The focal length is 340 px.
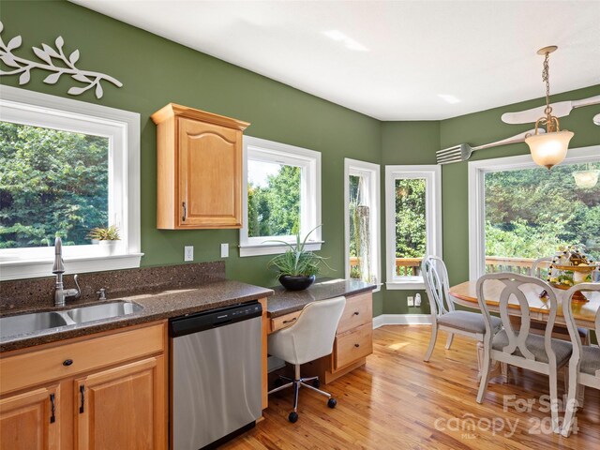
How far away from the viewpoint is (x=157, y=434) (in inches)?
71.6

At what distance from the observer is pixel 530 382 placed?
288 cm

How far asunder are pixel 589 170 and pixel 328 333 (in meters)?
3.26

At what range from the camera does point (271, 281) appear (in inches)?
124

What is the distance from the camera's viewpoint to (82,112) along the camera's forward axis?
2.14 meters

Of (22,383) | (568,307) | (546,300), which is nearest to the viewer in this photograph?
(22,383)

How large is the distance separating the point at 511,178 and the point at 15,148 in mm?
4639

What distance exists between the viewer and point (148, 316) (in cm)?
174

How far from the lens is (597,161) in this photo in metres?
3.46

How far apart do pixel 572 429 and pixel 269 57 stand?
3.42 m

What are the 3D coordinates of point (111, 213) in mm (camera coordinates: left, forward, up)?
(1295, 2350, 80)

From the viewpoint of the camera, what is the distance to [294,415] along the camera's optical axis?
2.35 metres

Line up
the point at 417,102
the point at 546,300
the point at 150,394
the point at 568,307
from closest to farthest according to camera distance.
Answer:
the point at 150,394
the point at 568,307
the point at 546,300
the point at 417,102

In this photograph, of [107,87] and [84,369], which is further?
[107,87]

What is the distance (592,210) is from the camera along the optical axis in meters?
3.53

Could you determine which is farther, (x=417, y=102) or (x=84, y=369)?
(x=417, y=102)

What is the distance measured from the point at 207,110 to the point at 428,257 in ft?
8.32

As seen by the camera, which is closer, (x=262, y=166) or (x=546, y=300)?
(x=546, y=300)

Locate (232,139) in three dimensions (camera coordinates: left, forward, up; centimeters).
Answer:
(50, 257, 64)

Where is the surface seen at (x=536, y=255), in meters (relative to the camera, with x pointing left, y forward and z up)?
(-2.69, 3.90, -0.35)

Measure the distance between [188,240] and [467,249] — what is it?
3.38 metres

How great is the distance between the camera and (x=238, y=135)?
2.61 m

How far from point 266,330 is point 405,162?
312cm
